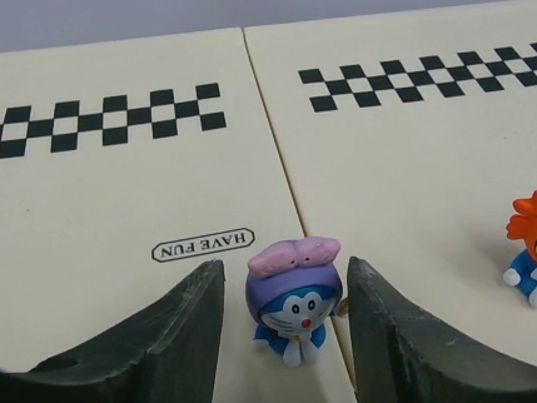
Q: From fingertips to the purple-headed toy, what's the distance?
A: around 13 mm
